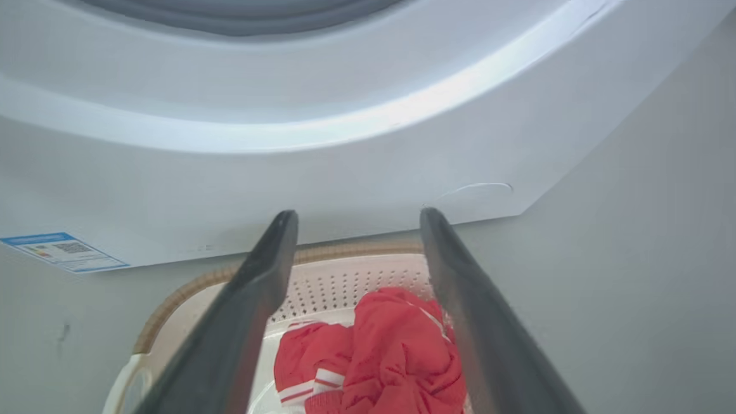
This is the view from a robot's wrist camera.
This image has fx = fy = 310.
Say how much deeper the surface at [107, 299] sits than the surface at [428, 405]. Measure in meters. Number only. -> 0.129
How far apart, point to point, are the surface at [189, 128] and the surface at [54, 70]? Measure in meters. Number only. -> 0.079
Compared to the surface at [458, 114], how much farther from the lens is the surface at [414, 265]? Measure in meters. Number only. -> 0.076
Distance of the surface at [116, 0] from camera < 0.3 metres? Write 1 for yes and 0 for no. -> 1
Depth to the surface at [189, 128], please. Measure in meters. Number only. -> 0.224
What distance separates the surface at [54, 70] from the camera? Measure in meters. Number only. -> 0.175
